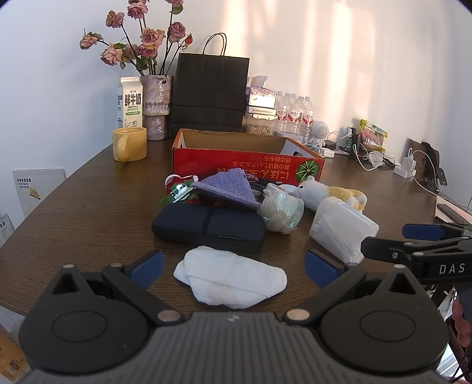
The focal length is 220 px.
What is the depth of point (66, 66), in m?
0.624
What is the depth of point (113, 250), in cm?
23.7
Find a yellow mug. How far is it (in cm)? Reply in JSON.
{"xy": [129, 145], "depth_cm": 50.3}
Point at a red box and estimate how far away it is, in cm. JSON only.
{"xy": [247, 165], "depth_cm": 44.2}
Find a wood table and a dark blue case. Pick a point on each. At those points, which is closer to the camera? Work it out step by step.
Wood table: at (88, 207), depth ~ 31.3 cm
Dark blue case: at (208, 226), depth ~ 26.1 cm
Comparison: 26.1 < 31.3
Answer: dark blue case
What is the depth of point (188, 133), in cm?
60.9
